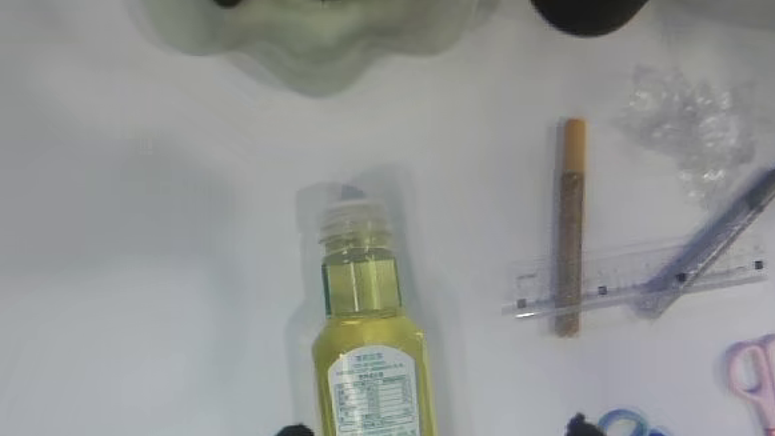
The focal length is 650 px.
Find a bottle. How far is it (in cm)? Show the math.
Position in the image: (380, 427)
Edges: (318, 406), (430, 392)
Span in pixels = sqrt((430 - 318)^2 + (406 - 392)^2) = 113 px
True span ≈ 5.8 cm
Depth = focal length * true span / span in pixels = 650 * 5.8 / 113 = 33.4 cm
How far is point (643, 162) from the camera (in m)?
0.409
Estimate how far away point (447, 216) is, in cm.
39.4
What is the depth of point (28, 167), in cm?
36.6
